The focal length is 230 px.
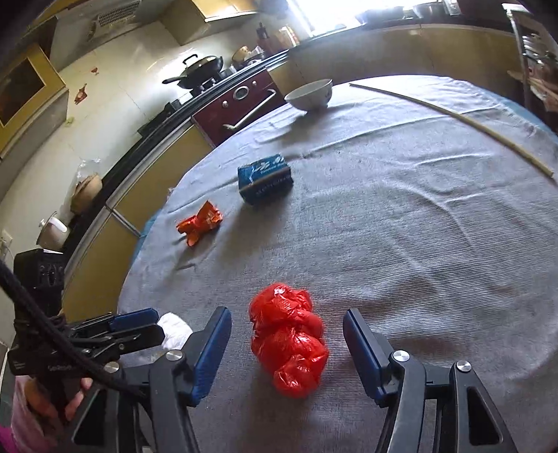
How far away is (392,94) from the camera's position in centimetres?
37.8

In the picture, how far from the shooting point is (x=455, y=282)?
0.408 feet

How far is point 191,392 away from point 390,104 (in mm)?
474

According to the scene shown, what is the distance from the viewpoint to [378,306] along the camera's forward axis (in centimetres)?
14.6

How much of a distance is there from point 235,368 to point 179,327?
6.4 cm

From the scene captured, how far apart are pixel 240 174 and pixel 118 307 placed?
1.139 feet

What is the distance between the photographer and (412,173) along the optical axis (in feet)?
0.701

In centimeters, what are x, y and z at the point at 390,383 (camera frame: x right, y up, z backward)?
(3.9, -5.4, -5.9)

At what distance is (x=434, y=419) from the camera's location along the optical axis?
7.2cm

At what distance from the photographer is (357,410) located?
10.2cm

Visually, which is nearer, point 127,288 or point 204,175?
point 127,288

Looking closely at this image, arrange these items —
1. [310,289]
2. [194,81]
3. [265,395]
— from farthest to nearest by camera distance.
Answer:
1. [194,81]
2. [310,289]
3. [265,395]

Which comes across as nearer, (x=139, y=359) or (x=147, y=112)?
(x=139, y=359)

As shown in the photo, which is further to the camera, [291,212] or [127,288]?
[127,288]

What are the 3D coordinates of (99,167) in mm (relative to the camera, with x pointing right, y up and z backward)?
(-809, 296, -771)

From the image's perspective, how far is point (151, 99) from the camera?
3.480ft

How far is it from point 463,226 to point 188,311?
29.8 centimetres

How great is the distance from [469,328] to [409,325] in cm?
4.6

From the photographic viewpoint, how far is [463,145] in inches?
7.86

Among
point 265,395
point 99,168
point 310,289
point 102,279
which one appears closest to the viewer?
point 265,395

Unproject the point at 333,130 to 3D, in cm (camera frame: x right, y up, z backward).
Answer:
(9.1, 16.7, -36.2)

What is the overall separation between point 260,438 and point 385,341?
125 mm

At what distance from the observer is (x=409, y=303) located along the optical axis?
0.134 metres
